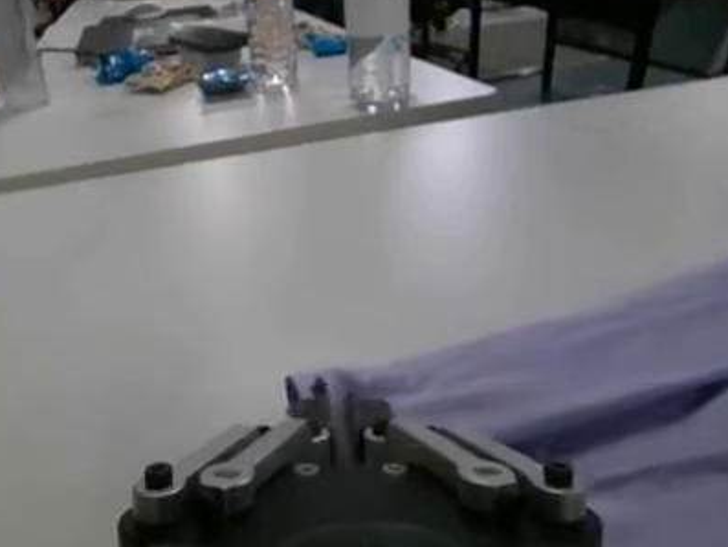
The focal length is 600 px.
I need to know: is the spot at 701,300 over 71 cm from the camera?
No

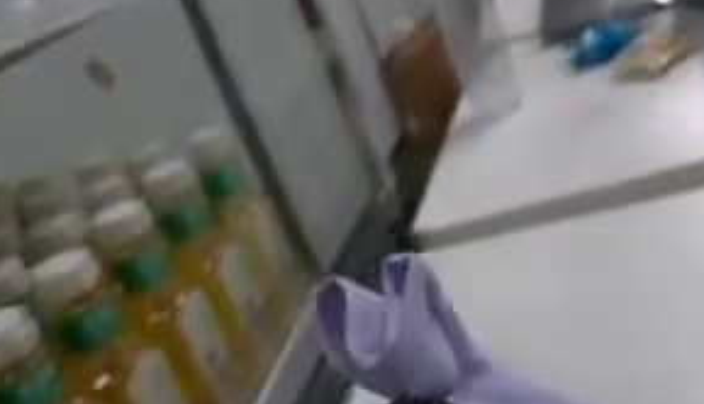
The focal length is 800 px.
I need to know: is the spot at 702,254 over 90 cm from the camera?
No

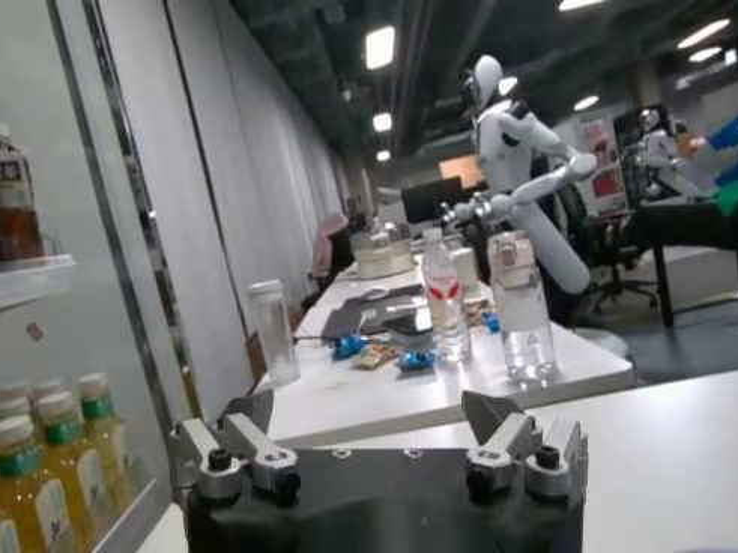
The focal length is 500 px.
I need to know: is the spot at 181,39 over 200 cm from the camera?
Yes

